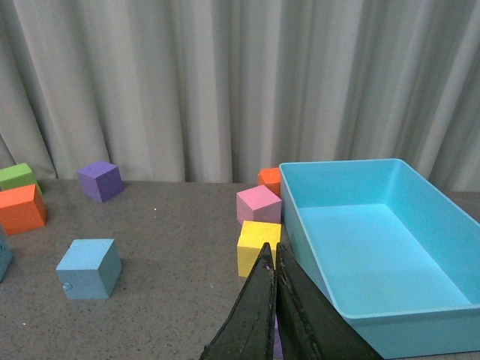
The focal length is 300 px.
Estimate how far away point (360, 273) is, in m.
0.449
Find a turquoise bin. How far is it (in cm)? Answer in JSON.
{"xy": [385, 245], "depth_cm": 50.1}
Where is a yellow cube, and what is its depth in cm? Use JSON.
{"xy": [257, 232], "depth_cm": 43.5}
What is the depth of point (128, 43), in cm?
53.9
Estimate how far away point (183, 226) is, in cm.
55.1
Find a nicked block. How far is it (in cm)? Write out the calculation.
Pixel: (88, 269)
Endpoints: (56, 268), (121, 268)
Apparent size = 121 - 56 = 65 px
True size ~ 8.7 cm
Depth = focal length * true size / apparent size = 300 * 8.7 / 65 = 40.2 cm
